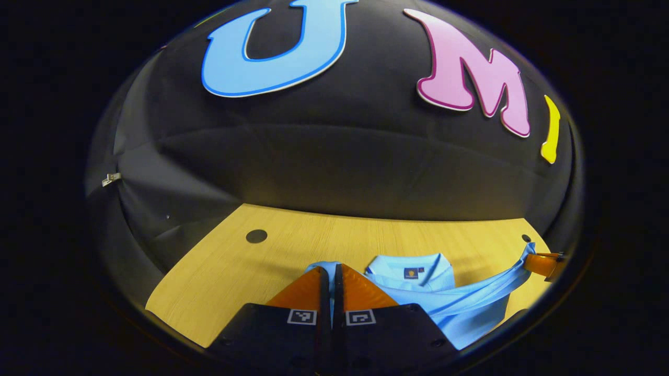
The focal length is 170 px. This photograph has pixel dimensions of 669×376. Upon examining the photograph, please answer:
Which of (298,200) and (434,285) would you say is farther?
(298,200)

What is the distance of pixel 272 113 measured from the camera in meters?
0.256

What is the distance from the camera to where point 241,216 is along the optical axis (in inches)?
16.83

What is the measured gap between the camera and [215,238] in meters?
0.333

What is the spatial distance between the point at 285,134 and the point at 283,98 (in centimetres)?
8.0

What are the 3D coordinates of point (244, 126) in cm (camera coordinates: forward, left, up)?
(27.6, 17.6, 14.8)

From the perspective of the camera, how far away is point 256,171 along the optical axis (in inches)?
14.07

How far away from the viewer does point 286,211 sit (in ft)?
1.513

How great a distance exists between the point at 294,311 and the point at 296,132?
295mm

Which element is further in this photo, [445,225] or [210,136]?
[445,225]

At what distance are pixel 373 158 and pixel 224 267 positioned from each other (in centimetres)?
39.2

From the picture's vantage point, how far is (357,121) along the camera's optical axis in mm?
257

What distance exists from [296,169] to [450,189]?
1.136ft

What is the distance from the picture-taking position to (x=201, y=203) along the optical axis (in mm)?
414

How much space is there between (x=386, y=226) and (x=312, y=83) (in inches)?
15.59

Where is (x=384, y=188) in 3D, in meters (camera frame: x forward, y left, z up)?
(0.349, -0.111, 0.006)

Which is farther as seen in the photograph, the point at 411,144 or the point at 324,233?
the point at 324,233

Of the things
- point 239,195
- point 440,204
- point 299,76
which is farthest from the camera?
point 239,195

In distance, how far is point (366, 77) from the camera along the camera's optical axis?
20.2cm

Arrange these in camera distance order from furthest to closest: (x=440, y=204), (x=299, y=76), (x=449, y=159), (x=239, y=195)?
(x=239, y=195) > (x=440, y=204) > (x=449, y=159) > (x=299, y=76)

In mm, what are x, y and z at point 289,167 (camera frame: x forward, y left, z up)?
(343, 92, 57)

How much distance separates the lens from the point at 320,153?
12.15 inches

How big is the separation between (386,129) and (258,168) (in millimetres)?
284
